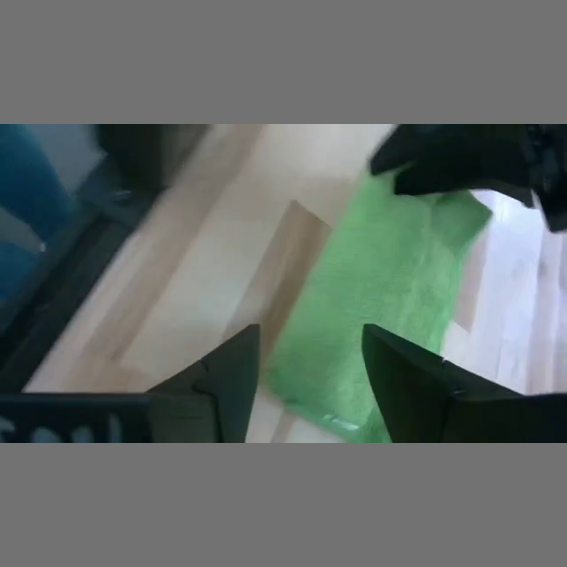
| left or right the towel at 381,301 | right |
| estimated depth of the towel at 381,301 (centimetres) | 17.6 |
